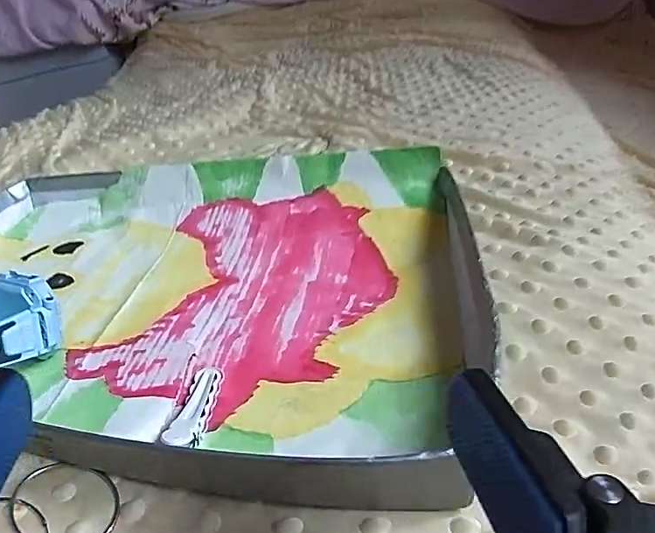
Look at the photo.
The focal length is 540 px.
[request] what depth is the surface at (423, 24) at
[reply] 91 centimeters
[request] Going by depth from the camera, is the surface at (533, 287) the nearer one relative to the small white clip at (192, 406)? Return a boolean.
[reply] false
[request] The surface at (311, 346): less than 50 centimeters from camera? Return a boolean.
[reply] true
[request] So is the surface at (132, 63) further from the camera than 200 centimeters, would you say? Return a boolean.
[reply] false
[request] Looking at this photo, what's the depth of the surface at (205, 357)?
[reply] 25 centimeters
[request] Guess how far the surface at (429, 276) is from the lens.
[reply] 30 centimeters
[request] What depth would a depth sensor at the camera report for the surface at (134, 63)?
[reply] 104 centimeters
